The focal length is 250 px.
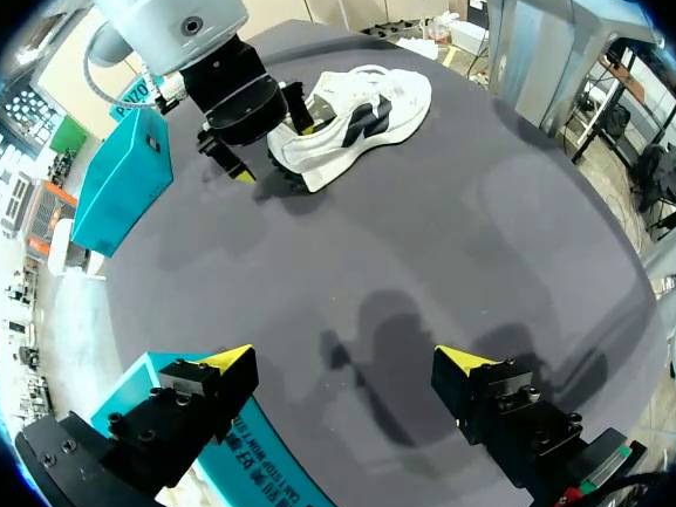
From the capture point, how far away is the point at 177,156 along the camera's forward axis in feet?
1.612

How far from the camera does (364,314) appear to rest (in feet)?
0.929

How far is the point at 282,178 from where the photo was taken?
1.229 feet

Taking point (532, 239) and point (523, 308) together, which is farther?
point (532, 239)

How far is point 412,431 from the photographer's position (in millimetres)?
225

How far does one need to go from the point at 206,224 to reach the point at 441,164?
390mm

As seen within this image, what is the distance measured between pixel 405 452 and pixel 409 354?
130 mm

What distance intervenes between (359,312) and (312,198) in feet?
0.566

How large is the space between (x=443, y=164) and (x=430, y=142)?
0.154 feet

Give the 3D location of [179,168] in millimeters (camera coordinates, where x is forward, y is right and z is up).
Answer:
(469, -371, 200)

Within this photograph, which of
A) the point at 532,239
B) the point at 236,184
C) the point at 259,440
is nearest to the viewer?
the point at 259,440

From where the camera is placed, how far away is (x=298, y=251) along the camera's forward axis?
328 mm

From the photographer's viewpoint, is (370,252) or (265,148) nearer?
(370,252)

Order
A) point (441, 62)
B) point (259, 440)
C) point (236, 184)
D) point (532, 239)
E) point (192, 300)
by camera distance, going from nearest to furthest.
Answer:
point (259, 440)
point (532, 239)
point (192, 300)
point (236, 184)
point (441, 62)

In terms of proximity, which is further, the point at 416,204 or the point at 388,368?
the point at 416,204

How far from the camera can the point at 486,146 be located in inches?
12.37

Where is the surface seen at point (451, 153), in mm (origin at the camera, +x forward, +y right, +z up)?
(323, 169, 150)

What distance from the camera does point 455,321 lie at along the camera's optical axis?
25.6 cm

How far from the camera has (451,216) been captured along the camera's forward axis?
0.295 m

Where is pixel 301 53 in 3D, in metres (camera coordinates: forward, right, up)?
(0.527, -0.108, 0.567)

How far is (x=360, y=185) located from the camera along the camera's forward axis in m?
0.339

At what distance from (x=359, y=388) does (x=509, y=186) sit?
0.339m

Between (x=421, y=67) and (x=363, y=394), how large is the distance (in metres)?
0.609
